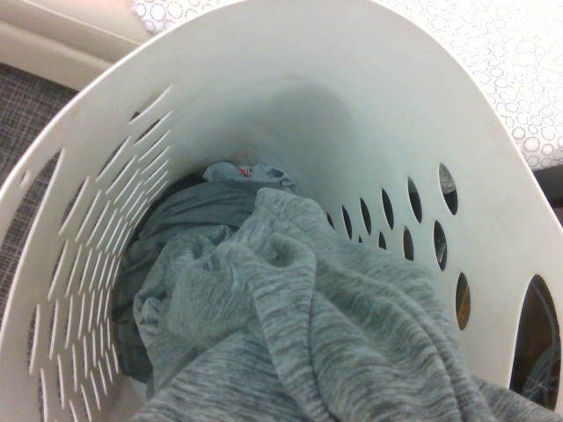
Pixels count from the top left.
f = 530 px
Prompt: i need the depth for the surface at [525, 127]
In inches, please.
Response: Depth: 22.6 in.

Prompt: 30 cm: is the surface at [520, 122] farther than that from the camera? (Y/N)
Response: Y

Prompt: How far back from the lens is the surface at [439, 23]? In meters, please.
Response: Estimated at 0.560 m.

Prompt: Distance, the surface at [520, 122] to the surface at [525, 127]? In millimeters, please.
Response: approx 8 mm

